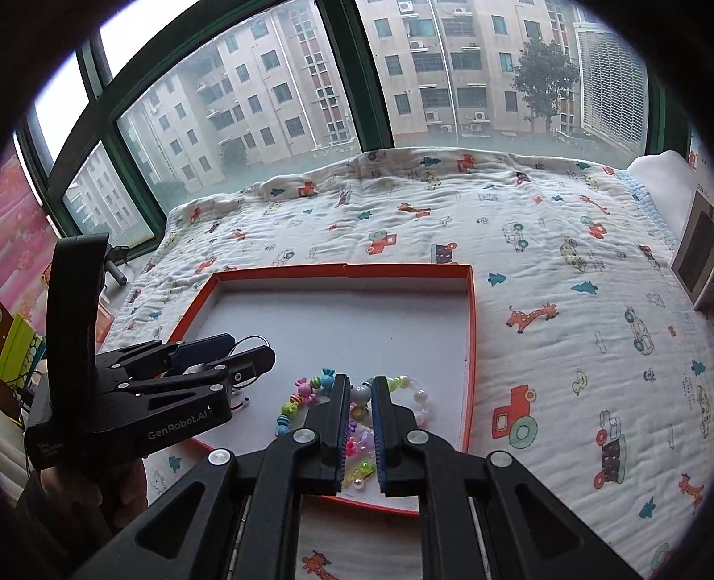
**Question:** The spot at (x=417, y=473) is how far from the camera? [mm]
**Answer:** 66 mm

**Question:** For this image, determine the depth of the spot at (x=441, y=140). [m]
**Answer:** 0.392 m

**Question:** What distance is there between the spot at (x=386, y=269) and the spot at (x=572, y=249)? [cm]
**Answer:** 21.5 cm

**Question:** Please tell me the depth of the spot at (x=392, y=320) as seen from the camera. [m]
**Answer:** 0.236 m

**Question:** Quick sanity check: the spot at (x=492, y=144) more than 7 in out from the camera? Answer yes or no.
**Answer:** Yes

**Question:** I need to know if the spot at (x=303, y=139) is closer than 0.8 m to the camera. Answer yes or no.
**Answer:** Yes

